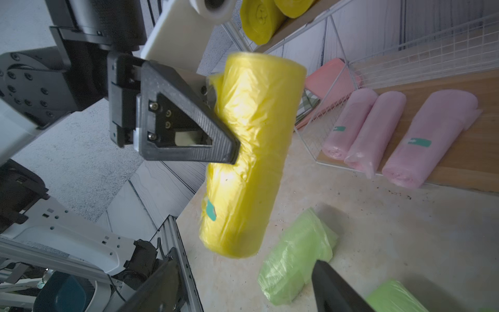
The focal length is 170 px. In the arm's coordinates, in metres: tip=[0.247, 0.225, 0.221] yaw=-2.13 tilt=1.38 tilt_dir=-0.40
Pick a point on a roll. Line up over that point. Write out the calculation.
Roll: at (258, 96)
Spot straight below the gripper: below the image
Error right in the image ≈ 0.045 m
Error up in the image ≈ 0.056 m
Image right, in the arm's axes = (cos(yaw), sin(yaw)) = (cos(-2.13), sin(-2.13)) = (-0.531, -0.848)
Image up, in the arm's axes = (-sin(yaw), cos(yaw)) = (0.848, -0.531)
Move = error right · image right + error up · image up = 0.045 · (-0.531, -0.848) + 0.056 · (0.848, -0.531) = (0.024, -0.068) m
New position = tip + move = (0.247, 0.225) + (0.024, -0.068) = (0.271, 0.157) m
Length of the move = √(0.024² + (-0.068)²) = 0.072 m
Lined up already (within 0.02 m)? 0.072 ≥ 0.02, so no
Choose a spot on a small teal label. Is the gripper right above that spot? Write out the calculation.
Small teal label: at (416, 141)
Spot straight below the gripper: below the image
Error right in the image ≈ 0.151 m
Error up in the image ≈ 0.149 m
Image right, in the arm's axes = (cos(yaw), sin(yaw)) = (cos(-2.13), sin(-2.13)) = (-0.531, -0.848)
Image up, in the arm's axes = (-sin(yaw), cos(yaw)) = (0.848, -0.531)
Move = error right · image right + error up · image up = 0.151 · (-0.531, -0.848) + 0.149 · (0.848, -0.531) = (0.046, -0.207) m
New position = tip + move = (0.247, 0.225) + (0.046, -0.207) = (0.293, 0.018) m
Length of the move = √(0.046² + (-0.207)²) = 0.212 m
Lined up (within 0.02 m)? 0.212 ≥ 0.02, so no
